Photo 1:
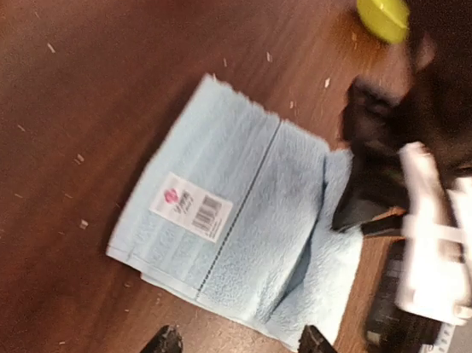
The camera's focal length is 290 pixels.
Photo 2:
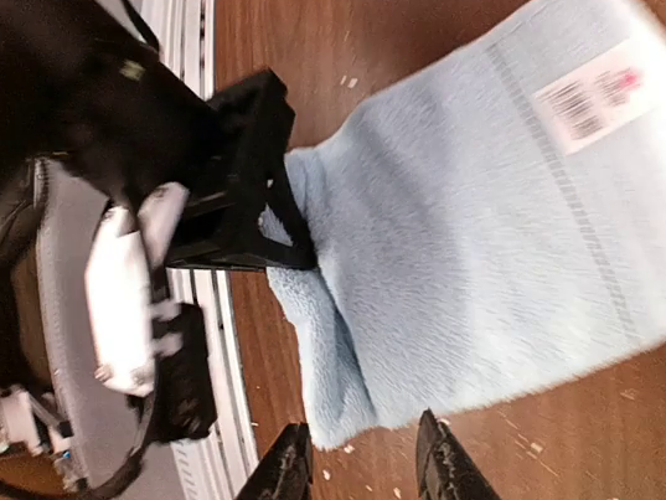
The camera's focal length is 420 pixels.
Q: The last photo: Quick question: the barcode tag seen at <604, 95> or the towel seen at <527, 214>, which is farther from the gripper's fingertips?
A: The barcode tag
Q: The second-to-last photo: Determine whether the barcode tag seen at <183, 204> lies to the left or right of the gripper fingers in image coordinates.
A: Left
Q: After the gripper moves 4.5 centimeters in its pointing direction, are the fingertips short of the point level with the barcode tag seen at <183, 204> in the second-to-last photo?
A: Yes
